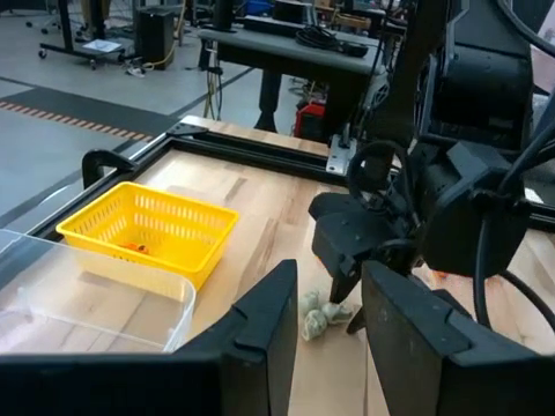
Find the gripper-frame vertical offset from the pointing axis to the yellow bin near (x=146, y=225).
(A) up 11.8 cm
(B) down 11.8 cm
(B) down 11.8 cm
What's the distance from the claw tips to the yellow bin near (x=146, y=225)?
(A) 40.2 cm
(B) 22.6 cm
(A) 40.2 cm
